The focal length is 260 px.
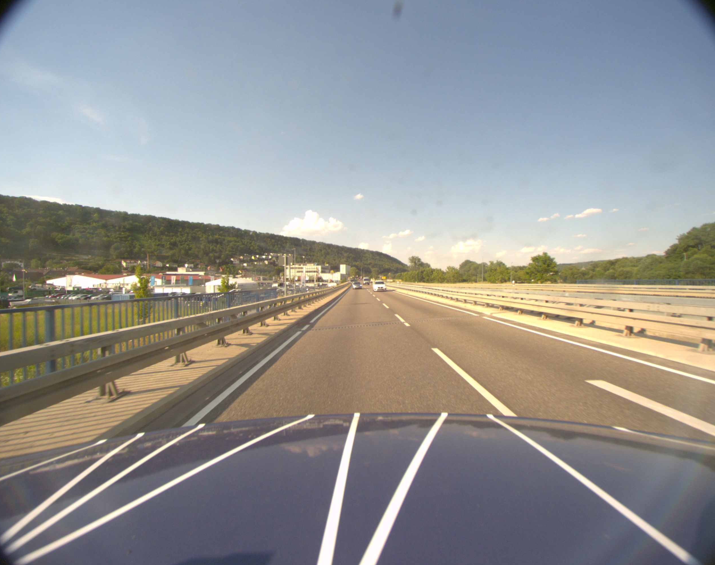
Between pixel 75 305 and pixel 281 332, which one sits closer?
pixel 281 332

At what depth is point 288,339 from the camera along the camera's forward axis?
306 inches

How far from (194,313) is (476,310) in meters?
12.9

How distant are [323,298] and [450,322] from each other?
553 inches

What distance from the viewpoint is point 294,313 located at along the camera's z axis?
12.5 metres

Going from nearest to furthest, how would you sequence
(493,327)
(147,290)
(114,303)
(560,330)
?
(560,330) → (493,327) → (147,290) → (114,303)

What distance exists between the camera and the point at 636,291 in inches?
627

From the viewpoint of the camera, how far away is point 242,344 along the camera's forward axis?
674 cm

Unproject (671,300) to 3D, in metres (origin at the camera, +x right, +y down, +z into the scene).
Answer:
(16.88, 0.96, 13.92)

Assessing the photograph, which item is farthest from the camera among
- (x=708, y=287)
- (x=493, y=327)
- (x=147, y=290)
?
(x=147, y=290)

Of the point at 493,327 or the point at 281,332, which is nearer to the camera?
the point at 281,332

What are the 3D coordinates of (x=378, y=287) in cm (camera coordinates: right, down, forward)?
(322, 84, 3956)

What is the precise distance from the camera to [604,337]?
733 centimetres

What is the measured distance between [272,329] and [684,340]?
983 centimetres

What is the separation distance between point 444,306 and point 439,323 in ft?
23.0

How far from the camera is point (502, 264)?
62.3 meters

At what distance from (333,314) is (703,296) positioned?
18124 mm

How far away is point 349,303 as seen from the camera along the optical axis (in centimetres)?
1984

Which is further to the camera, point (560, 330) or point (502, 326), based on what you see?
point (502, 326)

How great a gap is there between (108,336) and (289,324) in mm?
5756

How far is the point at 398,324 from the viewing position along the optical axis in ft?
35.6

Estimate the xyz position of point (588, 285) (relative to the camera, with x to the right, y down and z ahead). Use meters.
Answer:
(18.37, 0.29, 20.64)

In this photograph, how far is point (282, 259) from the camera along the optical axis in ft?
51.7
